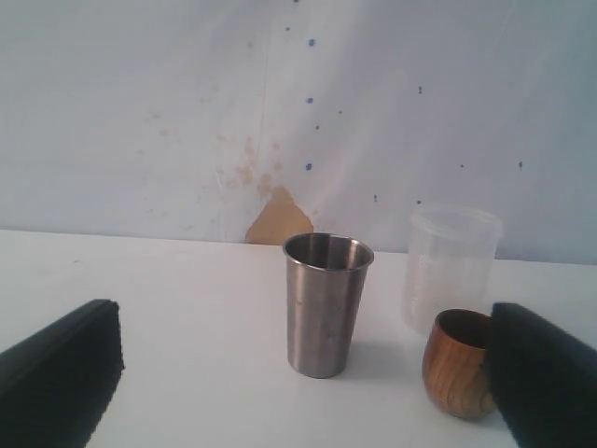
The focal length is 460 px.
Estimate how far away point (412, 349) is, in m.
0.510
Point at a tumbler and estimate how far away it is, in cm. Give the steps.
Location: (325, 303)
Opposite edges: (328, 233), (328, 377)
Apparent size = 377 − 233 = 144 px
Actual size ≈ 14.1 cm
Depth = focal length × actual size / apparent size = 460 × 14.1 / 144 = 45.0 cm
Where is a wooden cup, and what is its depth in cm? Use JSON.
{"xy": [455, 364], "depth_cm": 39.1}
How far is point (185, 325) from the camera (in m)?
0.521
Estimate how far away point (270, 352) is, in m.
0.485
